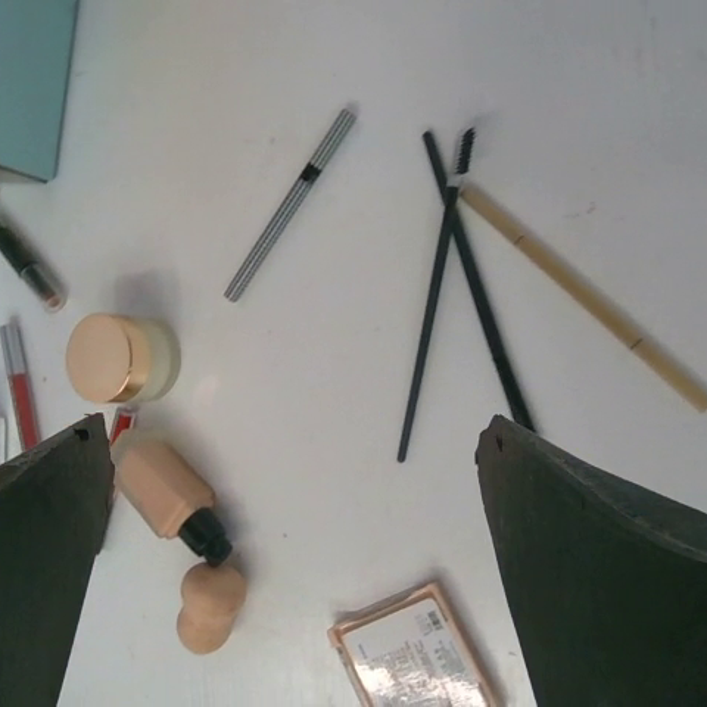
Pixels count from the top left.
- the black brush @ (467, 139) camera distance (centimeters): 31.5
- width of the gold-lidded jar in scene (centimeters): 6.9
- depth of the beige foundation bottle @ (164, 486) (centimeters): 37.6
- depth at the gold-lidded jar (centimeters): 37.5
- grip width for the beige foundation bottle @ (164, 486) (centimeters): 4.0
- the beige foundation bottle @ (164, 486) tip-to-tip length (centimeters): 10.0
